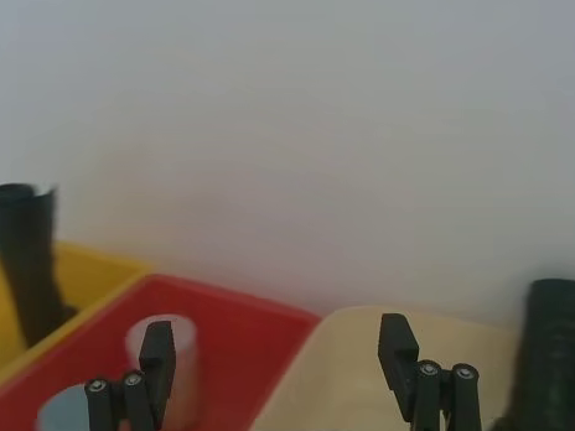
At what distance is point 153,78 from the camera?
1.329 feet

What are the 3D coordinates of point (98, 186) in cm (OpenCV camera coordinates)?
(-19.3, -3.0, 48.7)

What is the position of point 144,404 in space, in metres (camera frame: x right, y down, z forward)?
(-0.041, 0.055, 0.135)

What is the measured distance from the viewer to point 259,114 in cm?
37.8

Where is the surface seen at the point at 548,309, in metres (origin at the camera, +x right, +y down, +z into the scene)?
(0.171, 0.062, 0.326)

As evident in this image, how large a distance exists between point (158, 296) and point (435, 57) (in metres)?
0.30

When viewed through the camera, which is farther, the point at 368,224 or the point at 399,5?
the point at 368,224

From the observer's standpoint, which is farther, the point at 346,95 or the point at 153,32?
the point at 153,32

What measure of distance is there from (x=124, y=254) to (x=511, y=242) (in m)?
0.37

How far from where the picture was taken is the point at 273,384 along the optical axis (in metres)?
0.32

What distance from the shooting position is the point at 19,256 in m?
0.39

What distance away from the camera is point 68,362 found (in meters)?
0.36

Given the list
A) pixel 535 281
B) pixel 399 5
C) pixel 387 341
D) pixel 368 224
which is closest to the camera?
pixel 387 341

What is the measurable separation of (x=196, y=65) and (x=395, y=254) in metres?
0.21

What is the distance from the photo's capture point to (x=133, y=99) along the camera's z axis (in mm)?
424

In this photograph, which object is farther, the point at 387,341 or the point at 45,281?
the point at 45,281

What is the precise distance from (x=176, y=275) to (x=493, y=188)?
30.8 centimetres

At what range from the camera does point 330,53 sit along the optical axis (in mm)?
334

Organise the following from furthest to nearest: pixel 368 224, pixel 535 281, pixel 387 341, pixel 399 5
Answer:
pixel 368 224 → pixel 535 281 → pixel 399 5 → pixel 387 341

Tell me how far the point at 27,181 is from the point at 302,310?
33.9 centimetres

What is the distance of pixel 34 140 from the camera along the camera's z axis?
49.7 centimetres

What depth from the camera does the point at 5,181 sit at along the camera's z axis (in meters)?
0.54

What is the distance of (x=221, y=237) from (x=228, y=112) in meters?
0.12
